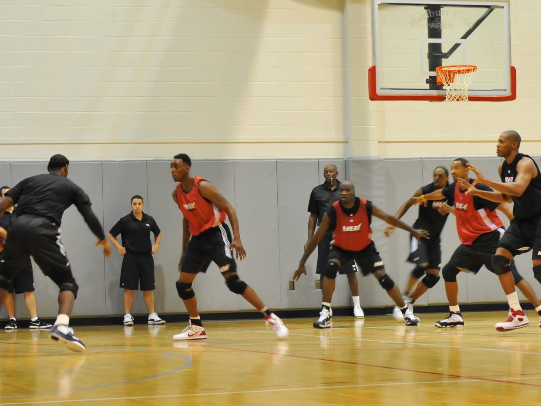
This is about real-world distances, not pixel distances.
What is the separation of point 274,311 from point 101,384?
15424mm

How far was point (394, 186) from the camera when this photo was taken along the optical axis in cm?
2522

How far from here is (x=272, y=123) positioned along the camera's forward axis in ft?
82.0

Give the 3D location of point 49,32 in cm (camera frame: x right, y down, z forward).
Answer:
(-362, -280, 2359)

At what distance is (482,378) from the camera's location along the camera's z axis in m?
8.79

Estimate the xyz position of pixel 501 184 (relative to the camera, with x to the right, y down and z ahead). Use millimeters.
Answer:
(2348, -193, 14664)

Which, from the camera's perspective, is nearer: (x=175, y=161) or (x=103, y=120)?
(x=175, y=161)

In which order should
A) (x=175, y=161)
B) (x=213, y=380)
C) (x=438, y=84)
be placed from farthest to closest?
(x=438, y=84) > (x=175, y=161) > (x=213, y=380)

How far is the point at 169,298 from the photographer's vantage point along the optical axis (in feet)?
78.1

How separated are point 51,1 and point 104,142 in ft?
8.08

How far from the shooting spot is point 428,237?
18.0 m

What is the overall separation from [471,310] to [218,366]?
50.6 ft

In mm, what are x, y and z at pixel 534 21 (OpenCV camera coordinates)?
(4862, -3328, 26515)

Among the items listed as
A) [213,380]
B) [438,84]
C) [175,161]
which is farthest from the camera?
[438,84]

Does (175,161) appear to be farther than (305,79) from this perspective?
No

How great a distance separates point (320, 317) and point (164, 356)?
655cm

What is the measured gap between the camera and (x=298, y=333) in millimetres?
17141

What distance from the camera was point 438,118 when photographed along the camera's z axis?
25.9 m

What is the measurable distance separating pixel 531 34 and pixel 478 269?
9923mm

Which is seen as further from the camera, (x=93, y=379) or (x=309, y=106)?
(x=309, y=106)

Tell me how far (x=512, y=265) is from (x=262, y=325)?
17.1ft

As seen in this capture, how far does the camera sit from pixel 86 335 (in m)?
18.8

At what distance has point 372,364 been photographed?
34.3 ft
